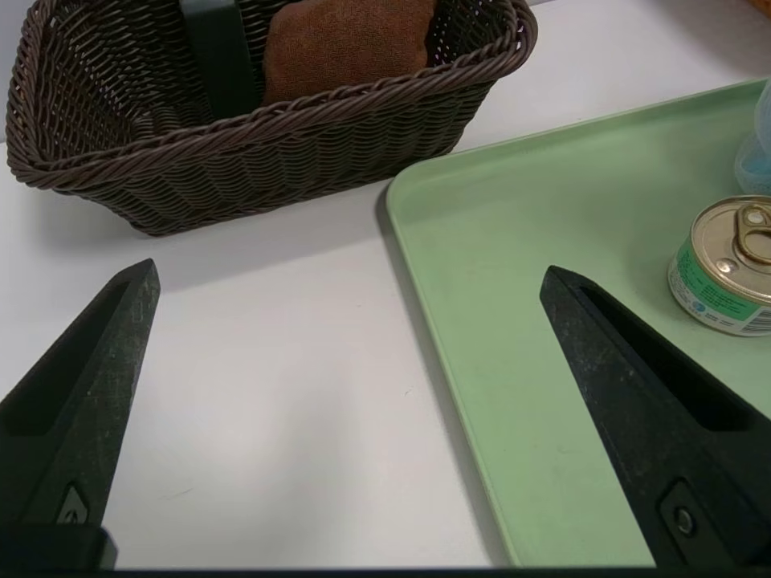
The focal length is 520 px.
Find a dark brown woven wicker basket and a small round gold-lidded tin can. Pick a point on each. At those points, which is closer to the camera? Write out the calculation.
Dark brown woven wicker basket: at (278, 152), depth ≈ 29.9 cm
Small round gold-lidded tin can: at (744, 265), depth ≈ 24.7 cm
Comparison: 24.7 < 29.9
Closer: small round gold-lidded tin can
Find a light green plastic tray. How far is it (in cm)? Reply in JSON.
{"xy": [519, 242], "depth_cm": 31.6}
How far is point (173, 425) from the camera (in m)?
0.289
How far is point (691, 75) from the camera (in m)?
0.372
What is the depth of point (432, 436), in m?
0.263
